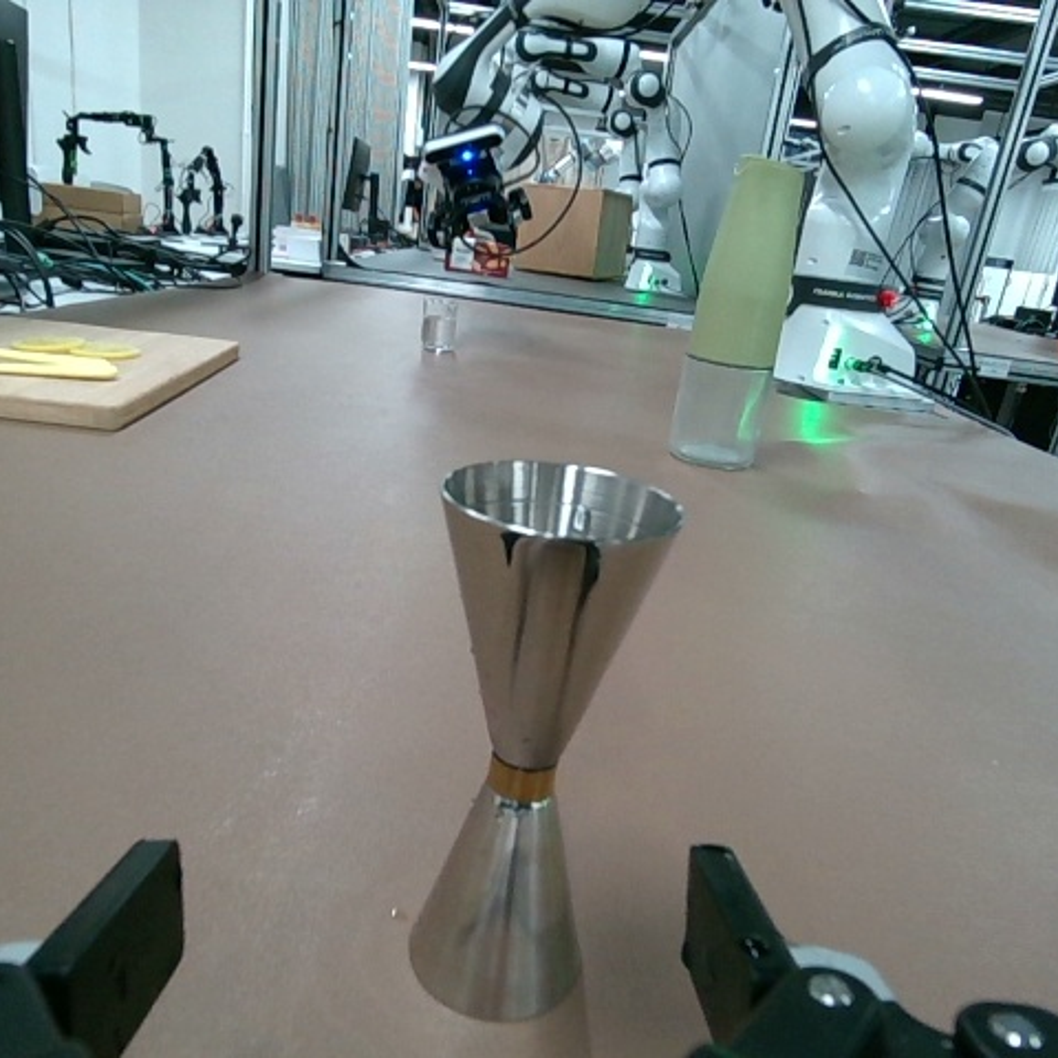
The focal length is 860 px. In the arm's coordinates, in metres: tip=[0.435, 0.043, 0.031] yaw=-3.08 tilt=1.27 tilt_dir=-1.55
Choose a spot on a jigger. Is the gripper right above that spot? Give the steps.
Jigger: pixel (560, 545)
Spot straight below the gripper: (422, 1034)
Offset right in the image ≈ 0.015 m
Offset up in the image ≈ 0.005 m
Image right, in the arm's axes = (cos(yaw), sin(yaw)) = (cos(-3.08), sin(-3.08)) = (-0.998, -0.062)
Image up, in the arm's axes = (-sin(yaw), cos(yaw)) = (0.062, -0.998)
Move = offset right × image right + offset up × image up = 0.015 × (-0.998, -0.062) + 0.005 × (0.062, -0.998) = (-0.015, -0.006) m
Goal = tip + move = (0.435, 0.043) + (-0.015, -0.006) = (0.420, 0.037) m
Length of the move = √((-0.015)² + (-0.006)²) = 0.016 m
Lined up (within 0.02 m)? 0.016 < 0.02, so yes
